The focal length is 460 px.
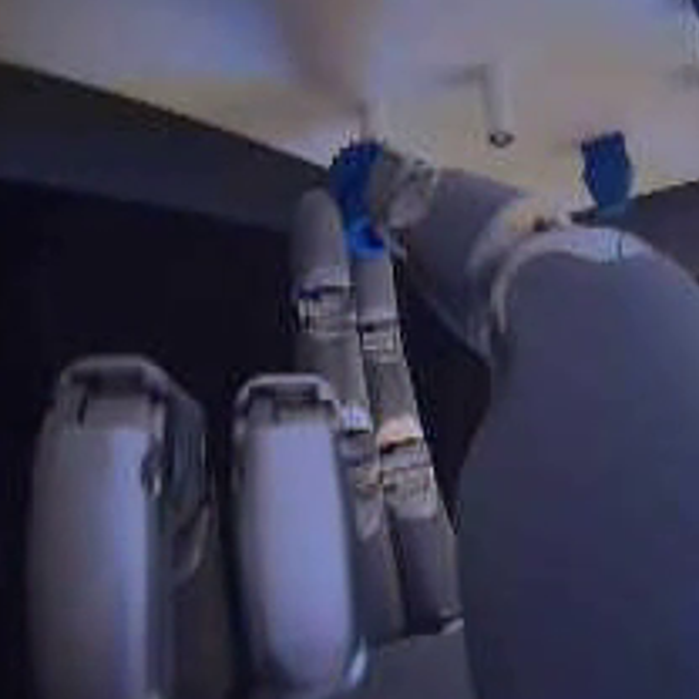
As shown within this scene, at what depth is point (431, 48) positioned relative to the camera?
114mm

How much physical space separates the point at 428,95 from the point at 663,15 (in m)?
0.074

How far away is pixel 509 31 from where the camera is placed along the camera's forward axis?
10.5 cm

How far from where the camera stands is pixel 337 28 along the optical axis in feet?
0.347

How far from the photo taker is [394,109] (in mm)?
143

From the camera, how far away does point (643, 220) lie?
10.16 inches

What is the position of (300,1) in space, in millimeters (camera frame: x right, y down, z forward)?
(-15, -64, 96)

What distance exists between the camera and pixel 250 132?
150mm

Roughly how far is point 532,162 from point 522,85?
0.189 ft

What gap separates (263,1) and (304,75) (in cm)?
2.9

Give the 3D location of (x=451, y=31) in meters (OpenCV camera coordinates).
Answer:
(0.024, -0.067, 0.107)

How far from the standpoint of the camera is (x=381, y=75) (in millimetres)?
125

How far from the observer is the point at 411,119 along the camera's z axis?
148 mm

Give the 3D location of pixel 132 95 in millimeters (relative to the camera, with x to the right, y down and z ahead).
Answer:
(-66, -58, 122)

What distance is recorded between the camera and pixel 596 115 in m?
0.141
